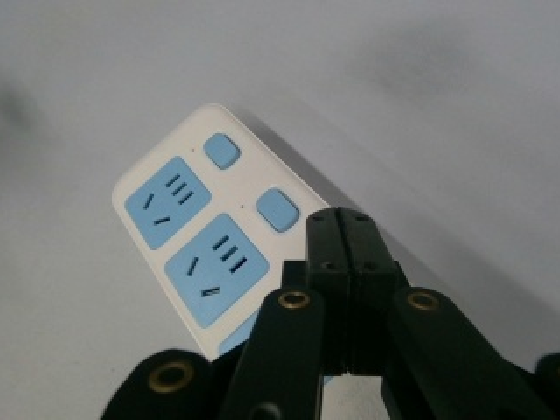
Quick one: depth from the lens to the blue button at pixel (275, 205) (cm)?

14.9

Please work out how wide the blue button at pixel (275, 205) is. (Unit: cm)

1.1

